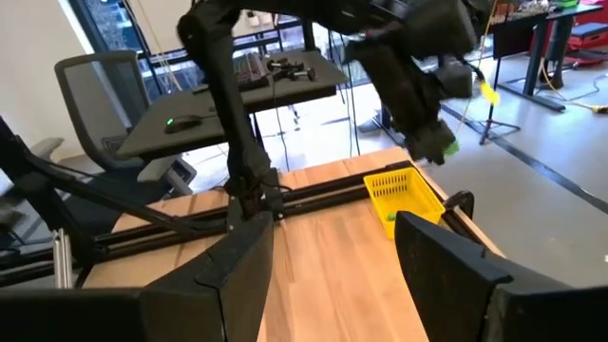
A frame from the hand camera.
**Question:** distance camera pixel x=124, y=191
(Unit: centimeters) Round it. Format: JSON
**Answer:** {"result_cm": 134}

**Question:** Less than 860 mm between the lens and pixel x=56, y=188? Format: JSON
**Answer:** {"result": true}

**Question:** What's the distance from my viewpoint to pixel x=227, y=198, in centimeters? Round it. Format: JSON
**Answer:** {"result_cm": 77}

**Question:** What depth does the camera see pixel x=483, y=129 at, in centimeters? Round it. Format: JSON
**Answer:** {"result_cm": 250}

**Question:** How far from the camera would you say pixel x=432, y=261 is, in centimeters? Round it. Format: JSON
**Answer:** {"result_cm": 8}

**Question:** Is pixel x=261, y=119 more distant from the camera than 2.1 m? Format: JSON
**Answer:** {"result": true}

